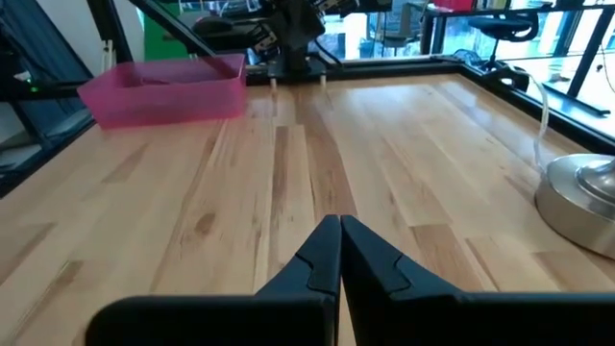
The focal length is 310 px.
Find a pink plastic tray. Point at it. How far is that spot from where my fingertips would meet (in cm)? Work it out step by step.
Where the fingertips would meet: at (344, 226), depth ≈ 10.9 cm
Pink plastic tray: at (167, 91), depth ≈ 49.1 cm
Ahead = object depth − fingertip depth = 49.1 − 10.9 = 38.2 cm
Right of the fingertips ≈ -24.2 cm
Down from the fingertips ≈ -14.7 cm
Straight-line distance = √(ahead² + right² + down²) = √(38.2² + (-24.2)² + (-14.7)²) = 47.5 cm
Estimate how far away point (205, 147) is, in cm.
44.8
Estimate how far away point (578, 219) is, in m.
0.265
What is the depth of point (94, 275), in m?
0.261
